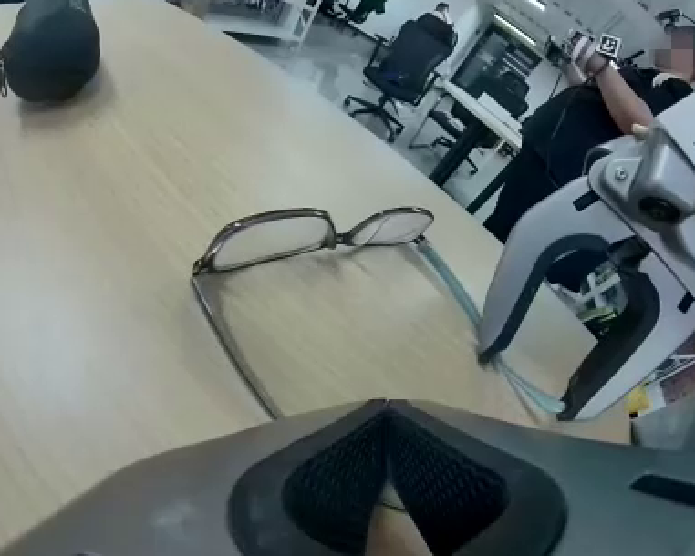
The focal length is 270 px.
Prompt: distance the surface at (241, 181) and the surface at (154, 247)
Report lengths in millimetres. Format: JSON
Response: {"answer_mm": 73}

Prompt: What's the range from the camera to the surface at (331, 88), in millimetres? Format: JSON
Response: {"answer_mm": 2526}

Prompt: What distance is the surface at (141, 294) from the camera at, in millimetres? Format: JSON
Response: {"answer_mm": 108}

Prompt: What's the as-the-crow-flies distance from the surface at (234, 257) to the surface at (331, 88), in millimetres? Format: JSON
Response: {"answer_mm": 3098}

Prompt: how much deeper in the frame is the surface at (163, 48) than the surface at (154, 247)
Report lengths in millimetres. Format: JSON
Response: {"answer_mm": 99}

